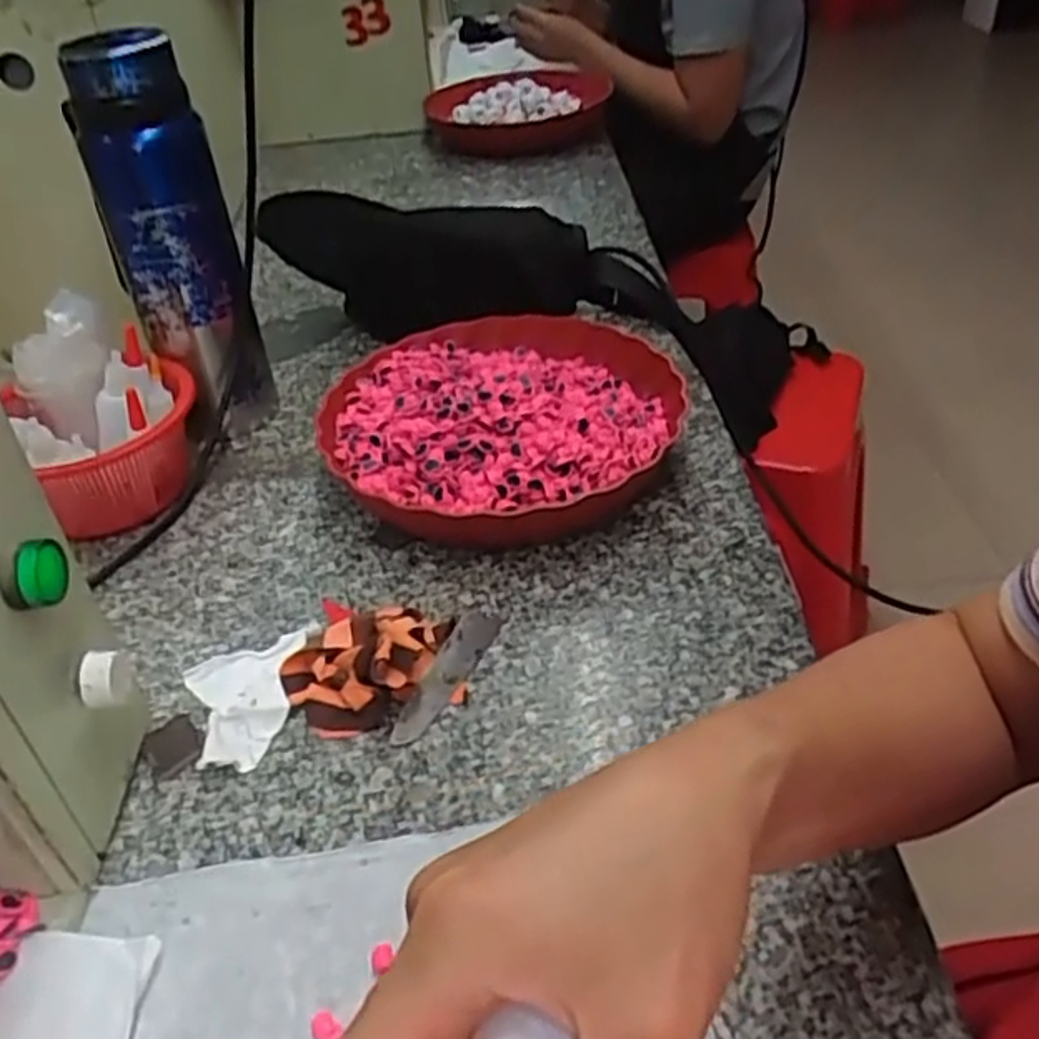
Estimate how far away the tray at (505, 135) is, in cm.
125.5
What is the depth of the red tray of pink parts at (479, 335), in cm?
66.0
